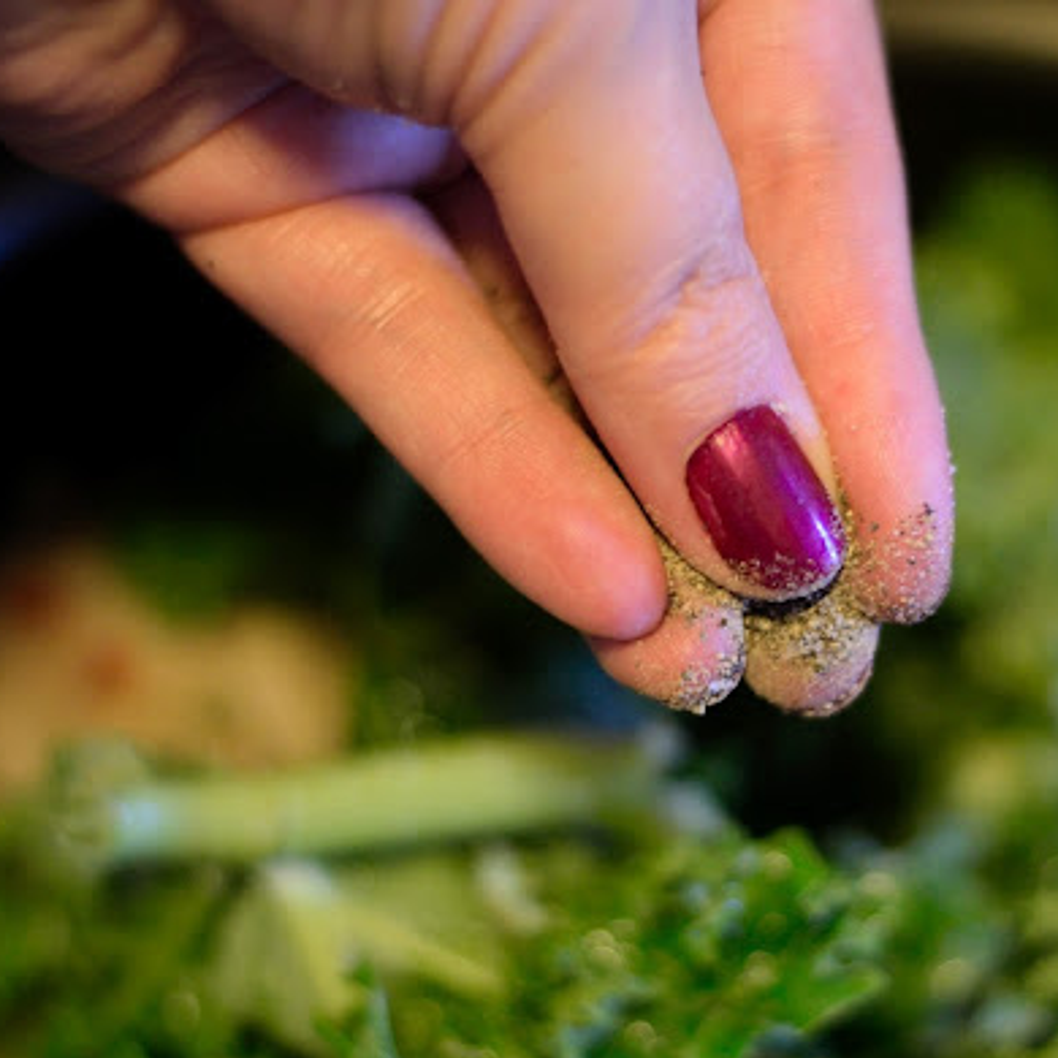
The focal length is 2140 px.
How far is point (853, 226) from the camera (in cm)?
18.0
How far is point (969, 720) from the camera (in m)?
0.241
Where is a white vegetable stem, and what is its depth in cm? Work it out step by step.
Pixel: (356, 796)
Edge pixels: (58, 823), (671, 758)
Size in pixels = √((671 − 58)² + (823 − 758)²) = 616 px
Physical size ≈ 6.0 cm
Distance = focal length × physical size ÷ size in pixels = 2140 × 6.0 ÷ 616 = 20.8 cm
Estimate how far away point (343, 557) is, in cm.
24.3
